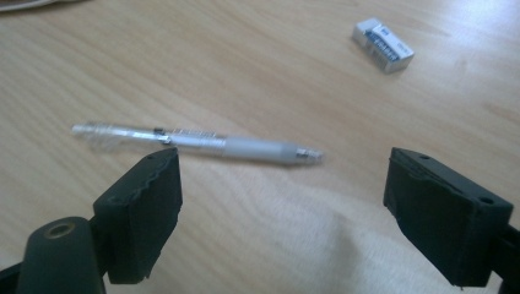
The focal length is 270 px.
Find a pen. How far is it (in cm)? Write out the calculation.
Position in the image: (102, 134)
Endpoints: (72, 132), (323, 154)
Span in pixels = √((323 - 72)² + (154 - 132)²) = 252 px
Physical span ≈ 14.8 cm
Distance = focal length · physical span / span in pixels = 270 · 14.8 / 252 = 15.9 cm
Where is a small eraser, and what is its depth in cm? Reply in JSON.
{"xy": [390, 52], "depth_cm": 17.3}
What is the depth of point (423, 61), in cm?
18.2
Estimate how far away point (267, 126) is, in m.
0.162
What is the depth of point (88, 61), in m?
0.196
